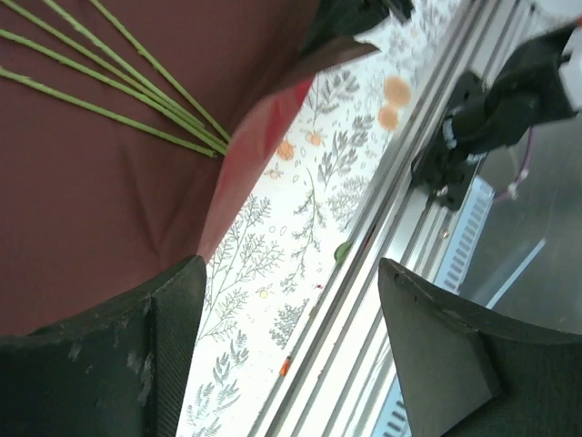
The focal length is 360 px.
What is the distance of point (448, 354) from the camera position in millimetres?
81

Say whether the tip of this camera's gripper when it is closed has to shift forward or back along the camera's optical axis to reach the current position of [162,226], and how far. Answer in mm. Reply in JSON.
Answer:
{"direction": "forward", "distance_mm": 166}

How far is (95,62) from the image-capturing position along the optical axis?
0.318 meters

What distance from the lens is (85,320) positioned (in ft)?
0.272

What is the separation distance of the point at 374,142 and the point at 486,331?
0.363 m

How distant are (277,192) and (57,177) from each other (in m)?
0.193

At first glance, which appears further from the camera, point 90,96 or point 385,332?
point 385,332

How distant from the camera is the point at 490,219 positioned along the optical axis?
17.91 inches

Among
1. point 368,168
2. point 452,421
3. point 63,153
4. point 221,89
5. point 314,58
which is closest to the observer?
point 452,421

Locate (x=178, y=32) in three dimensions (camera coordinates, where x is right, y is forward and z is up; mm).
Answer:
(-108, 351, 186)

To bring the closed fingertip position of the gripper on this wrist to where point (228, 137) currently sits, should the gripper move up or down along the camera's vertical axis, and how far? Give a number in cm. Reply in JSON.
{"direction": "up", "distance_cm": 9.9}

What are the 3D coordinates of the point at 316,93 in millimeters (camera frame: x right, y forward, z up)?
(32, 395, 140)

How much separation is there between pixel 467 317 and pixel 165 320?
81 mm

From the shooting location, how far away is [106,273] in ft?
0.962

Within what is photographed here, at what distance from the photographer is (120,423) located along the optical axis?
7.8 centimetres

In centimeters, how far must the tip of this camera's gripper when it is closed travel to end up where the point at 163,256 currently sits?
19.5

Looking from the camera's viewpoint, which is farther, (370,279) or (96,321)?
(370,279)

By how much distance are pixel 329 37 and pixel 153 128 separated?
0.597 ft

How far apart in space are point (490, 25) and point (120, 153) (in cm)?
54.4

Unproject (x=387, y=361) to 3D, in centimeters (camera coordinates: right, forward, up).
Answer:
(10.5, 37.0, -14.9)

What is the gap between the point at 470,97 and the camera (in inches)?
18.39

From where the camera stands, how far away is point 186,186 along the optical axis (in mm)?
329

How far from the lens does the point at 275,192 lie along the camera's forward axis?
358mm

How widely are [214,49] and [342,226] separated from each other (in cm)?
22.5

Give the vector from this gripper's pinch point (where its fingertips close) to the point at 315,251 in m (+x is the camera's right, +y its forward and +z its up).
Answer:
(0.027, 0.213, -0.014)

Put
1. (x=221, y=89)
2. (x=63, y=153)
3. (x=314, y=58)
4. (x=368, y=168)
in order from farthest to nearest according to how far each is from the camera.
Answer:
(x=368, y=168), (x=221, y=89), (x=314, y=58), (x=63, y=153)

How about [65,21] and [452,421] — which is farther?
[65,21]
